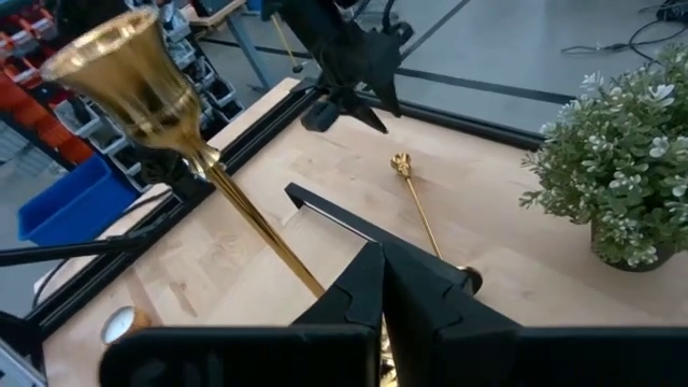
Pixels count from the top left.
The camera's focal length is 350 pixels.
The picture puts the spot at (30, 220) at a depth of 196 cm.
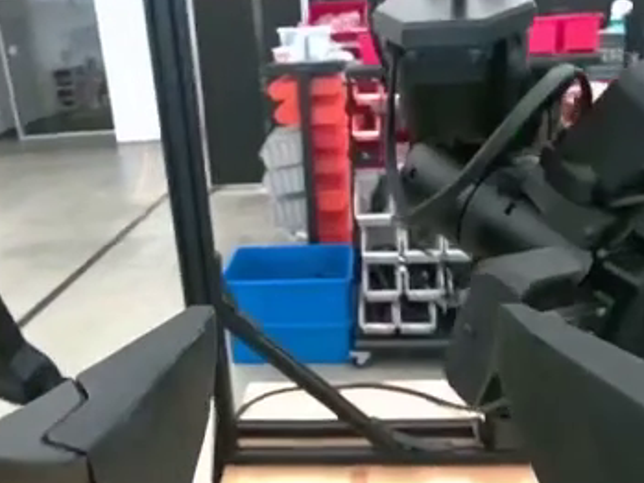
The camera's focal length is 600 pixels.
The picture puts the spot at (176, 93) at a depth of 61 cm.
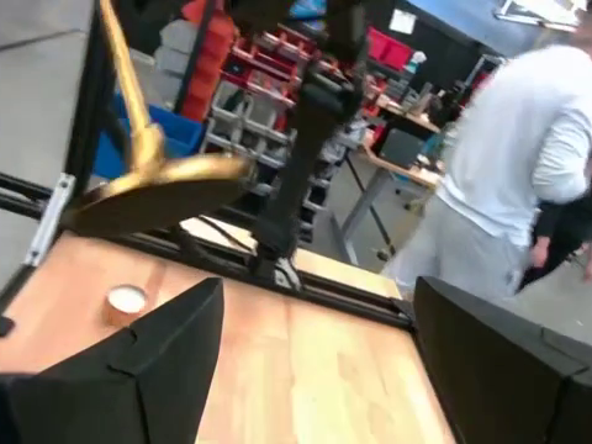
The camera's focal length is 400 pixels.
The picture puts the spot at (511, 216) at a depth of 124 cm.
